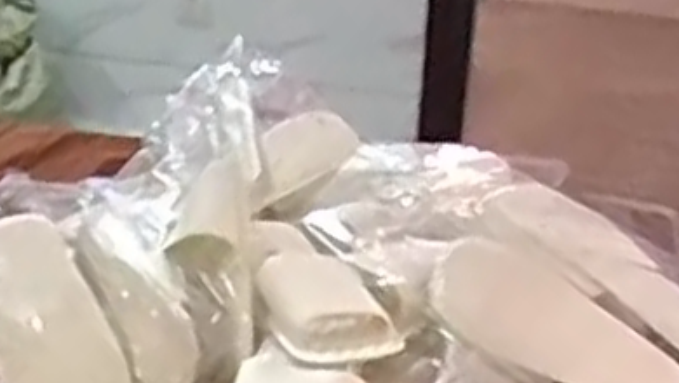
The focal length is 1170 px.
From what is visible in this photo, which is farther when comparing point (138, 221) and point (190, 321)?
point (138, 221)

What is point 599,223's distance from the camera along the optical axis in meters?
1.049

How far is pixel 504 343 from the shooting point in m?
1.045

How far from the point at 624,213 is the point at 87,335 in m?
0.570

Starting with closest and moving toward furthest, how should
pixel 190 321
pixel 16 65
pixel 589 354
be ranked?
pixel 190 321, pixel 589 354, pixel 16 65

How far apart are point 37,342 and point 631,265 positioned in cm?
50.5

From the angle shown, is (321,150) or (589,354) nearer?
(589,354)

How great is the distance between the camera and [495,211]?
1.046 metres

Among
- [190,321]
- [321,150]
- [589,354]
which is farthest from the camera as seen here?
[321,150]

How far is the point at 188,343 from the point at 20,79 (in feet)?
5.866

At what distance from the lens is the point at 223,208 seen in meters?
0.978

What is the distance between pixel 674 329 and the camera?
996 mm

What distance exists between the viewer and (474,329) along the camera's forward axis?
1.052 m

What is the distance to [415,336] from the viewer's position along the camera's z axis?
36.81 inches

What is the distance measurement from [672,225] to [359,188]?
1.047 ft

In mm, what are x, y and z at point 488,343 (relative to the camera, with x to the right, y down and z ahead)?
(132, 135, 1048)

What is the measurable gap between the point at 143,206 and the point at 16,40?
5.365 feet

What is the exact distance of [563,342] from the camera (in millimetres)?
1028

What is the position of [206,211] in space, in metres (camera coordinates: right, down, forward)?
(-0.114, 0.017, 0.992)

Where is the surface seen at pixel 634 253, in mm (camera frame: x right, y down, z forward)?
(259, 54, 1044)

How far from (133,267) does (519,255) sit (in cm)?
33.8

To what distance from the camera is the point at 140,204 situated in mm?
1089

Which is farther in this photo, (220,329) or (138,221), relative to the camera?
(138,221)
